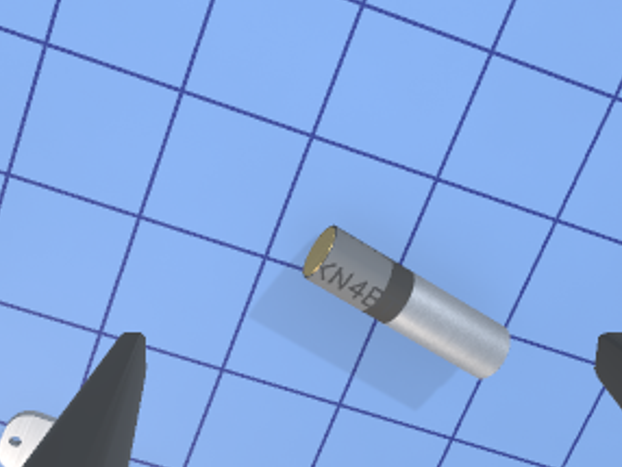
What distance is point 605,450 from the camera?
10.74 inches

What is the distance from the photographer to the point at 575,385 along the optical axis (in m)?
0.263

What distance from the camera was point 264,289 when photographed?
0.238 m

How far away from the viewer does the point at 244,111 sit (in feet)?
0.716

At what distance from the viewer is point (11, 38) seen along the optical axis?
7.98 inches

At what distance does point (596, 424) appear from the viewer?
0.269 metres

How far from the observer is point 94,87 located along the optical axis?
21.0 cm
